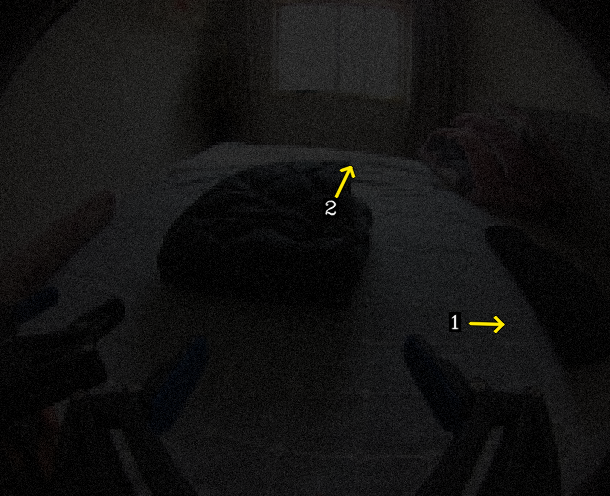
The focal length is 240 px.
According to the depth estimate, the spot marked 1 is 28.1 cm from the camera.
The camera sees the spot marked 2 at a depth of 97.8 cm.
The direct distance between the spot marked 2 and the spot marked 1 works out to 89.4 cm.
